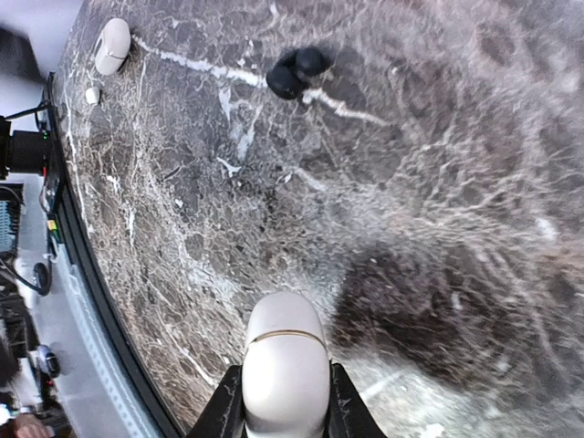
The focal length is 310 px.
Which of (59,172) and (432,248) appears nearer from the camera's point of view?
(432,248)

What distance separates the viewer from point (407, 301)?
0.351 ft

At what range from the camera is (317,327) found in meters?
0.078

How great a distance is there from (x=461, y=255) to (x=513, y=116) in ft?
0.170

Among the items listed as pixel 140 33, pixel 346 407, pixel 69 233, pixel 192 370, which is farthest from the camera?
pixel 69 233

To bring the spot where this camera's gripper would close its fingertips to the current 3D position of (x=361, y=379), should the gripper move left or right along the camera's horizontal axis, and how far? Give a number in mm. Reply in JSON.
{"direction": "right", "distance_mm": 33}

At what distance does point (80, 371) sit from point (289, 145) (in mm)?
425

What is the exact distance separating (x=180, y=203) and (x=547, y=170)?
18.1 centimetres

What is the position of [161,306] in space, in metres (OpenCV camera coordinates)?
(-0.083, 0.059, 0.198)

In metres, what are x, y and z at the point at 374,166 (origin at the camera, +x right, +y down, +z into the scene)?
(0.034, -0.020, 0.113)

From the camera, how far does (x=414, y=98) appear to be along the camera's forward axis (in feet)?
0.335

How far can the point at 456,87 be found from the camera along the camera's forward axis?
93mm

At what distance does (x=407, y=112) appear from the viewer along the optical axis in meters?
0.104

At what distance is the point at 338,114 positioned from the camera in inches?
4.74

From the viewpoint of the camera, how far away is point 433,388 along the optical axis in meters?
0.100

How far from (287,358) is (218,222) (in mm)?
106

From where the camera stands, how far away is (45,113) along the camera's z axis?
396 mm

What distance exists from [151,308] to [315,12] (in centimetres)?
21.1

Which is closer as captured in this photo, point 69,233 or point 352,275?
point 352,275

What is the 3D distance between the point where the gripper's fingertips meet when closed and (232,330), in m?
0.072

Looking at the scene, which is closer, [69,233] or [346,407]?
[346,407]

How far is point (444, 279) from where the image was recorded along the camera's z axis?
3.89 inches

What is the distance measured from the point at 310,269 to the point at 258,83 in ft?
0.301

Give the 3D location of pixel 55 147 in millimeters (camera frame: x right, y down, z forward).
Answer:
(-313, -99, 343)

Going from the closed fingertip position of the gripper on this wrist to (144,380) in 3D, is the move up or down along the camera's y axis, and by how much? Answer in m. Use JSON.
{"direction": "down", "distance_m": 0.086}

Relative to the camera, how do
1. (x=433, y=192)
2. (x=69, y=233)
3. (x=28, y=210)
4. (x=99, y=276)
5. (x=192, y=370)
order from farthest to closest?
(x=28, y=210)
(x=69, y=233)
(x=99, y=276)
(x=192, y=370)
(x=433, y=192)

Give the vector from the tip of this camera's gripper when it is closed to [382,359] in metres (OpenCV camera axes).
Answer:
(0.039, 0.004, 0.018)
